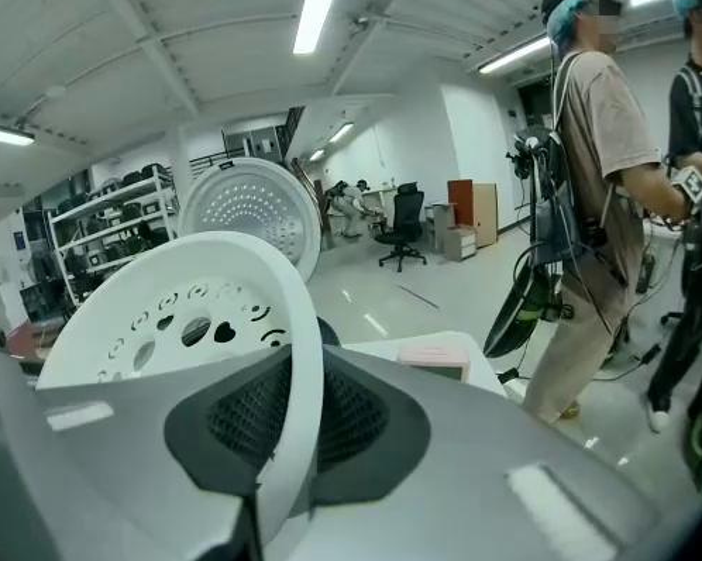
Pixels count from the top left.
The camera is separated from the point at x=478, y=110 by 245 centimeters.
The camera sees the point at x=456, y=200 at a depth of 280 centimeters.
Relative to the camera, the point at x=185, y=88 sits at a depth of 128 centimeters.
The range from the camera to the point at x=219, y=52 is 108 centimeters.
